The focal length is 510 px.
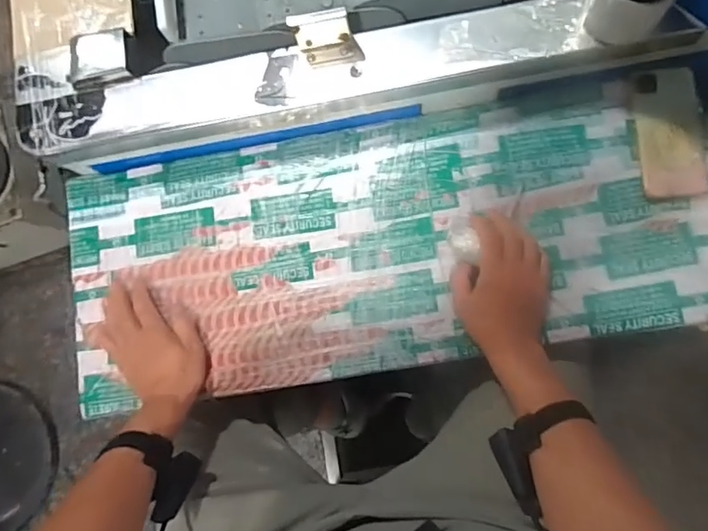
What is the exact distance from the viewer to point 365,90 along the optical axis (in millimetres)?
608

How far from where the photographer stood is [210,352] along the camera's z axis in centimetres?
66.8

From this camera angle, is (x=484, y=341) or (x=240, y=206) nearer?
(x=484, y=341)

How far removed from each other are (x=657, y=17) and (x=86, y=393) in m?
0.805

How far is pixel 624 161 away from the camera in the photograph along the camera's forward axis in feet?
2.046

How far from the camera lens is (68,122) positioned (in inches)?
25.70

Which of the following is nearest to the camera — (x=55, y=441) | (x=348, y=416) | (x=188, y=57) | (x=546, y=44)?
(x=546, y=44)

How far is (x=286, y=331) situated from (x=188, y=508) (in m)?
0.229

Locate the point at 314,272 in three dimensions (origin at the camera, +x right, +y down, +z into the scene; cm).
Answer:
(-4.9, 0.8, 66.7)

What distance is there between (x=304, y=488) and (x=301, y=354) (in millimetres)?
165

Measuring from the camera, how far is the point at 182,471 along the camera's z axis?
0.589 metres

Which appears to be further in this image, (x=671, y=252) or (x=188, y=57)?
(x=188, y=57)

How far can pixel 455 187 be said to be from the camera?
0.649 metres

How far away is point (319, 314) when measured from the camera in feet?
2.153

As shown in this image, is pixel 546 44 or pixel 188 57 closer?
pixel 546 44

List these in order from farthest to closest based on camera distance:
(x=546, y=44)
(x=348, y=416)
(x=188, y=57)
(x=348, y=416), (x=188, y=57), (x=546, y=44)

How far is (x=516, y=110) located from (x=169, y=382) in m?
0.547

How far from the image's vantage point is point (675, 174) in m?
0.607

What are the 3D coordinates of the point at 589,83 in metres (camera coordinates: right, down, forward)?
(0.303, -0.233, 0.638)

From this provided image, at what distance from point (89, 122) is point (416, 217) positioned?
423mm

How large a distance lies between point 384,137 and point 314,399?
592mm

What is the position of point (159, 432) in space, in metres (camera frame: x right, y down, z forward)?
(-0.210, 0.182, 0.577)

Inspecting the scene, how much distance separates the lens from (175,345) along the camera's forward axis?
0.634 m
